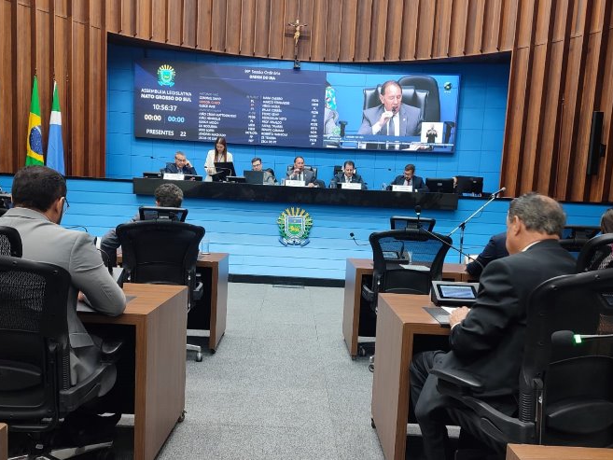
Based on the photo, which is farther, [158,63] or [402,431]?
[158,63]

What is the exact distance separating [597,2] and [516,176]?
7.42ft

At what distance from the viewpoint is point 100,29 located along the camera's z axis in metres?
6.88

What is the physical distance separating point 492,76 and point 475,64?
1.03 ft

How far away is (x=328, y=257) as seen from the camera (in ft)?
18.6

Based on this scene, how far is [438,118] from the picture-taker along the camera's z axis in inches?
300

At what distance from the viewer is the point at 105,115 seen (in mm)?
7148

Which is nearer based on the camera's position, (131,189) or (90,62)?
(131,189)

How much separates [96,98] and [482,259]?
596 cm

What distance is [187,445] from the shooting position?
2.15 metres

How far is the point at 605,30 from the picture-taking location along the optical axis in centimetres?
610

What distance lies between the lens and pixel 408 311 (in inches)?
79.6

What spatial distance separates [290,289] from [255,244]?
688 millimetres

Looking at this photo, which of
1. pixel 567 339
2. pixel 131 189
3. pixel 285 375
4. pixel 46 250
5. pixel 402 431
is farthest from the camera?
pixel 131 189

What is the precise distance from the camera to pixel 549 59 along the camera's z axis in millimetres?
6616

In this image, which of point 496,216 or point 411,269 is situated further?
point 496,216

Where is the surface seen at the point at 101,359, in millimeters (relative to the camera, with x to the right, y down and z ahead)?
(-712, 450, 1742)

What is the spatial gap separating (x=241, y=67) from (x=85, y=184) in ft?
10.4

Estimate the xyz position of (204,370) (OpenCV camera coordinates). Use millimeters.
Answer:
(-622, 862, 3083)

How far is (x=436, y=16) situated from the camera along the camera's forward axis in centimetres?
736

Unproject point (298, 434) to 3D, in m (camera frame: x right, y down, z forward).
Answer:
(-0.04, 0.92, 2.29)

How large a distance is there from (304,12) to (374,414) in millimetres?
6533

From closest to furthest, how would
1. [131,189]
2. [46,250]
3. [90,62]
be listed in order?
[46,250]
[131,189]
[90,62]
